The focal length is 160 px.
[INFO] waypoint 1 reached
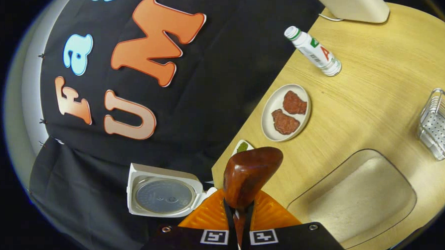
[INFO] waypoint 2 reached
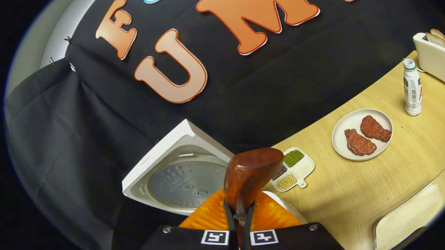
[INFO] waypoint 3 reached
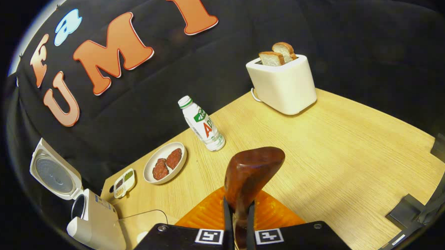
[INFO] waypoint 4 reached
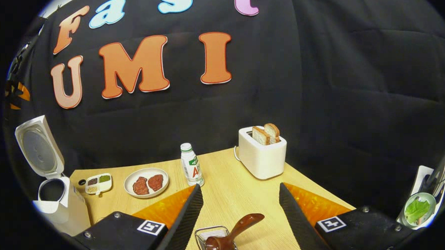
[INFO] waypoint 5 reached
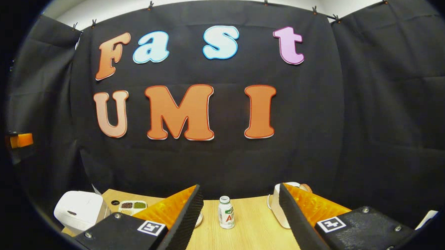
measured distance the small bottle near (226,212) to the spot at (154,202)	48.0 cm.
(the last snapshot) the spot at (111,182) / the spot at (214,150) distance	86.8 cm.
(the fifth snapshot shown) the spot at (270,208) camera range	66.7 cm.
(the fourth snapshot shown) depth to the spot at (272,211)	39.7 cm.
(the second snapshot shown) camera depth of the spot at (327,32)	40.7 cm.
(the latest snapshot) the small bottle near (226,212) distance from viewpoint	51.8 cm.
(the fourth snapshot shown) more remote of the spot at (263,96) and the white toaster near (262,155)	The spot at (263,96).
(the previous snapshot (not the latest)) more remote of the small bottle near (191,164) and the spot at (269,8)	The spot at (269,8).
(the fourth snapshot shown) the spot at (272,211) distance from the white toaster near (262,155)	21.5 cm.
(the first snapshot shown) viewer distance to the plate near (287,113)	51.1 cm.
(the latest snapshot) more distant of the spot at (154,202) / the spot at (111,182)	The spot at (111,182).
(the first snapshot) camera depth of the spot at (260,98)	76.9 cm.
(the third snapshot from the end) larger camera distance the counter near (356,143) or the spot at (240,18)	The spot at (240,18).
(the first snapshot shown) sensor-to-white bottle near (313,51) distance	30.4 cm.
